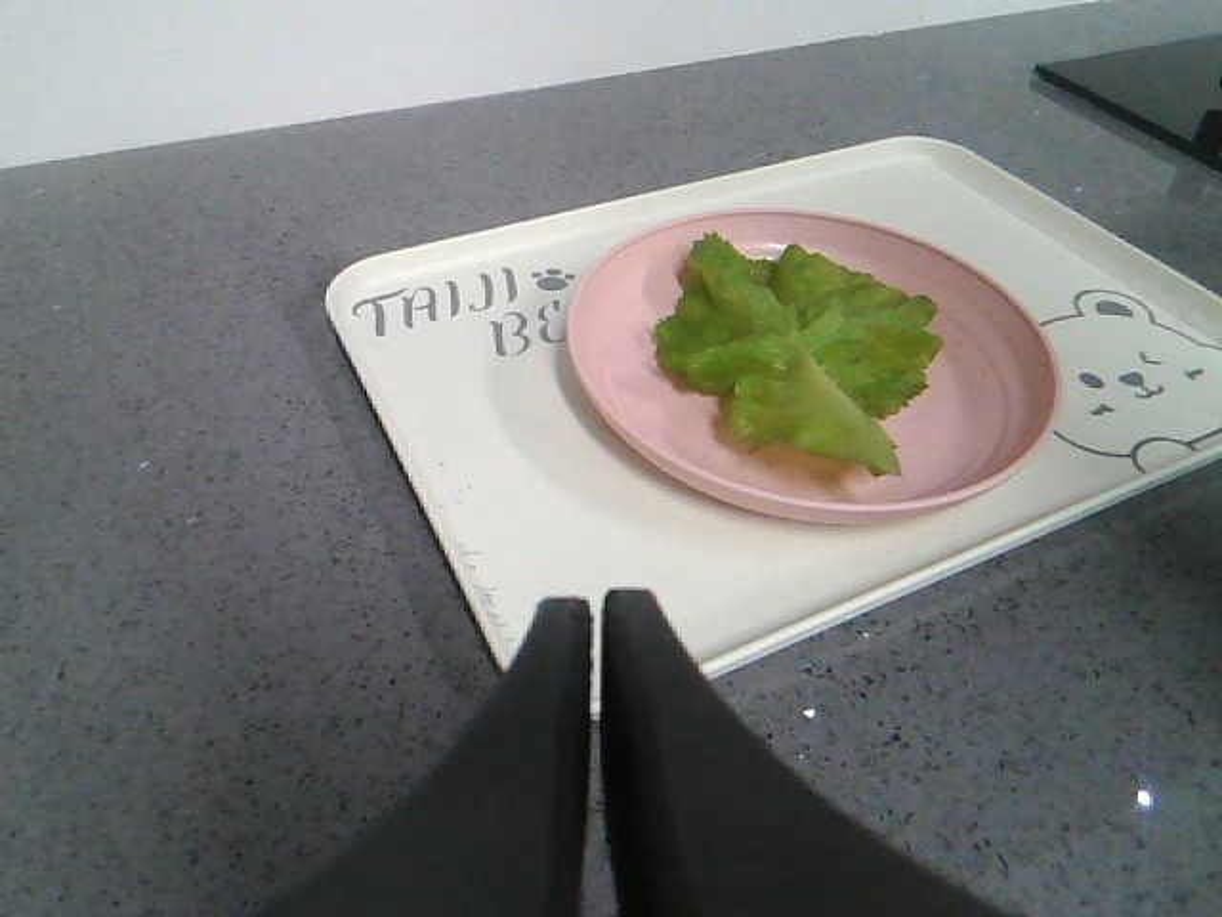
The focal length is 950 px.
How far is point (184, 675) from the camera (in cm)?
29.4
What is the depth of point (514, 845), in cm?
6.6
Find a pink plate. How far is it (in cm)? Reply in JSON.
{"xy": [982, 415], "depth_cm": 38.7}
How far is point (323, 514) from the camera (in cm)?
34.7
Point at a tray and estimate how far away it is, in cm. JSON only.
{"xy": [541, 505], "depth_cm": 35.0}
